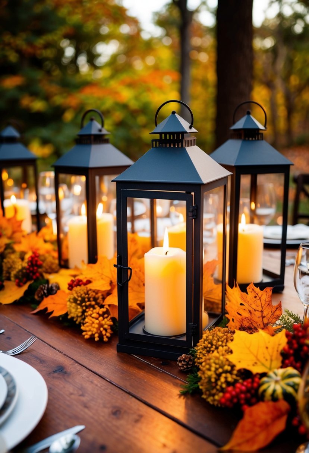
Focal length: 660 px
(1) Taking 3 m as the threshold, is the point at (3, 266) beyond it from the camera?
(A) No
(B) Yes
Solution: (A)
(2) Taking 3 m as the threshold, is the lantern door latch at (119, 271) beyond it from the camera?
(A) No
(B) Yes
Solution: (A)
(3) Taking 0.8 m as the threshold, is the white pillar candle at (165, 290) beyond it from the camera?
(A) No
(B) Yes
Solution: (B)
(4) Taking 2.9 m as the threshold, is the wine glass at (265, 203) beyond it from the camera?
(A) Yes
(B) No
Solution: (B)
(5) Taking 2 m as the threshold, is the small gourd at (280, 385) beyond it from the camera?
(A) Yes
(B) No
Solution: (B)
